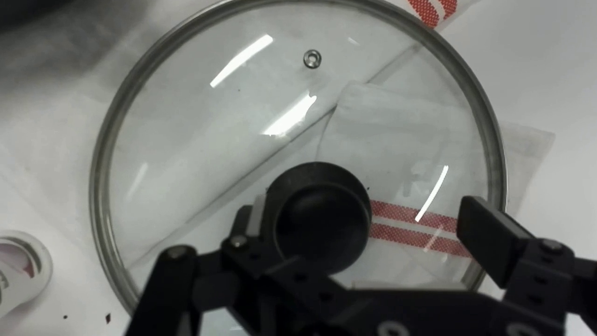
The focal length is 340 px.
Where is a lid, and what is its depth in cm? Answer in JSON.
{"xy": [282, 84], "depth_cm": 20.5}
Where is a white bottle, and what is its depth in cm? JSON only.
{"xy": [25, 259], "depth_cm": 19.1}
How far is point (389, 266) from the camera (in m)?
0.230
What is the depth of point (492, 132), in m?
0.214
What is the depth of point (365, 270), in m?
0.229
